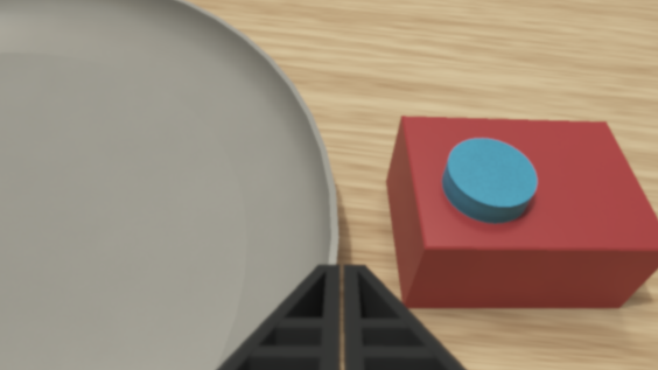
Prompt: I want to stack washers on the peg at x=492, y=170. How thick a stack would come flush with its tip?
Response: 7mm

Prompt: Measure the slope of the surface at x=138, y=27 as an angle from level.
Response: 39°

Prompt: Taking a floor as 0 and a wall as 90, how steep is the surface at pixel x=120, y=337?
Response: 0°

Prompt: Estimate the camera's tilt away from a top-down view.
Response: 39°

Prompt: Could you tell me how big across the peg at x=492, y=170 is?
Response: 23mm

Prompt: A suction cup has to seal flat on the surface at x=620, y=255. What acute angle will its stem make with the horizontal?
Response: 2°

